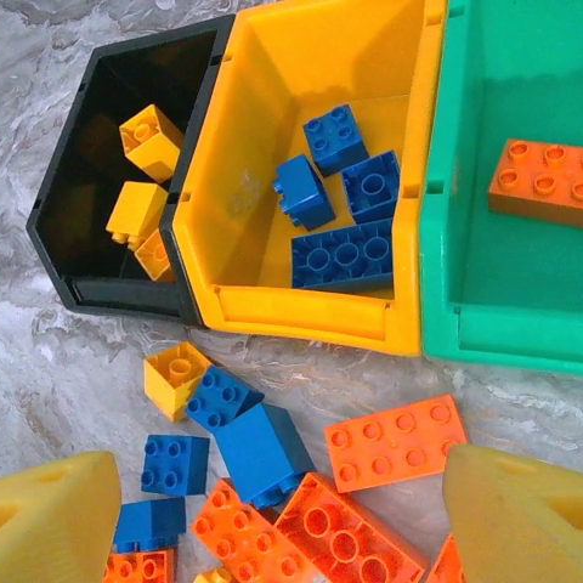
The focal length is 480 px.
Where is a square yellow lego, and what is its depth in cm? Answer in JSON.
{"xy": [135, 218], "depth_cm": 32.2}
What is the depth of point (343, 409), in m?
0.253
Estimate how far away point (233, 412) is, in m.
0.259
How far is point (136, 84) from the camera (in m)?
0.346
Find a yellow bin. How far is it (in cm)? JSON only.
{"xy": [303, 57], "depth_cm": 28.6}
